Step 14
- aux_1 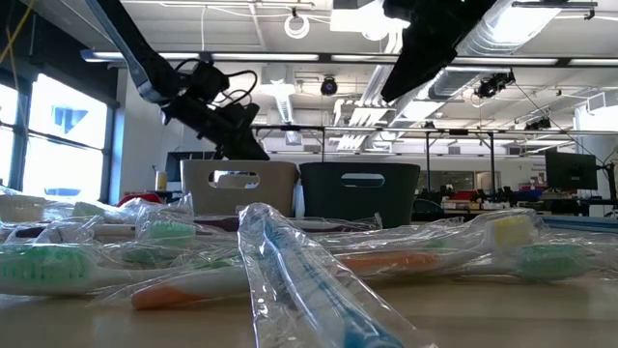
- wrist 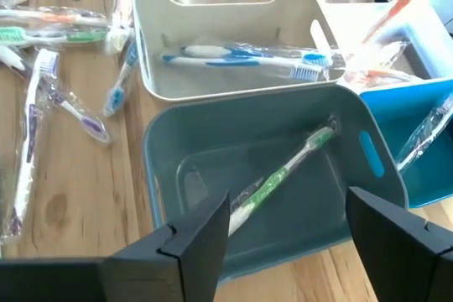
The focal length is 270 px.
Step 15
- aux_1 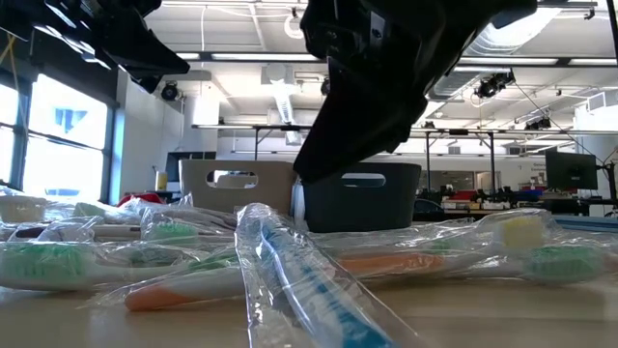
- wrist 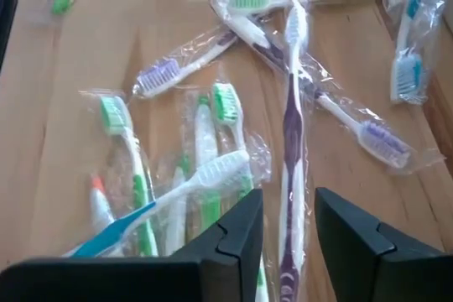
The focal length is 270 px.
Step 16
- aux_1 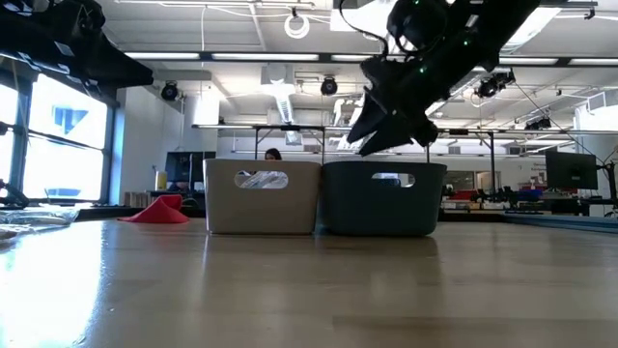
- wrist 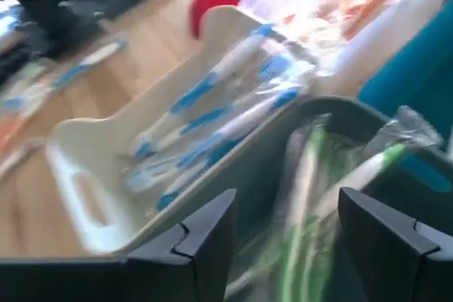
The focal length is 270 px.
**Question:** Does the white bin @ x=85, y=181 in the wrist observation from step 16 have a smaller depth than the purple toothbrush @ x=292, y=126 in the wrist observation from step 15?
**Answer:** No

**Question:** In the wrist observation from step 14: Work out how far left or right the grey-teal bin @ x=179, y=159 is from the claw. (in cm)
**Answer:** Left 9.9 cm

